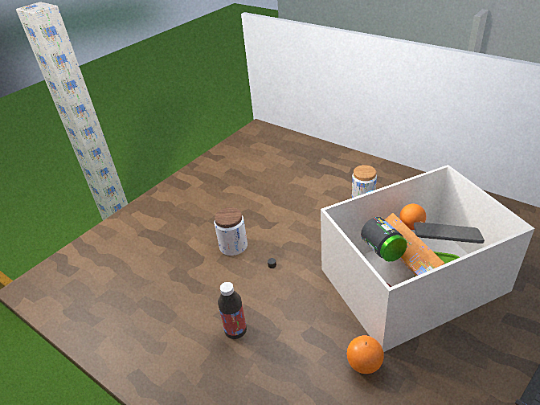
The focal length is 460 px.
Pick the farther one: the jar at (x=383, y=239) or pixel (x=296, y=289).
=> pixel (x=296, y=289)
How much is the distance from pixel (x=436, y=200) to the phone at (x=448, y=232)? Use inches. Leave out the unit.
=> 8.7
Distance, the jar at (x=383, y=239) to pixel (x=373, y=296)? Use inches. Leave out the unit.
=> 5.5
